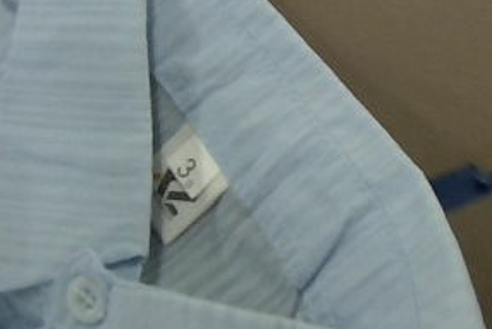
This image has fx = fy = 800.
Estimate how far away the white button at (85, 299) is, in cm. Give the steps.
Real size ≈ 1.2 cm
Opposite edges: (85, 276), (85, 322)
Size in pixels = 322 - 276 = 46 px
Distance from the camera = focal length × real size / size in pixels = 800 × 1.2 / 46 = 20.9 cm
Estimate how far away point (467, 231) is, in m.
0.206
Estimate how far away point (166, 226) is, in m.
0.221
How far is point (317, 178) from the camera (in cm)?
21.0
